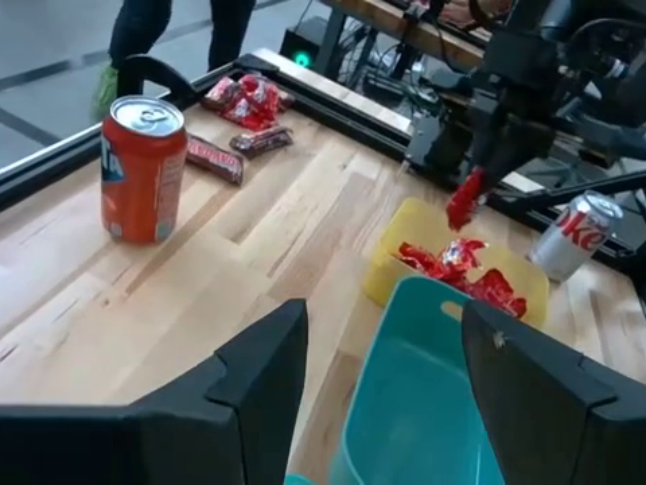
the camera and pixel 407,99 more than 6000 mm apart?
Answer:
No
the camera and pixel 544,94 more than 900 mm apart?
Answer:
No
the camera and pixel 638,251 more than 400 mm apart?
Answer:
Yes
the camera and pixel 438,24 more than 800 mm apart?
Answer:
Yes
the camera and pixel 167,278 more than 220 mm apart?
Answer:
Yes
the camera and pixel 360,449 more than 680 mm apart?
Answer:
No
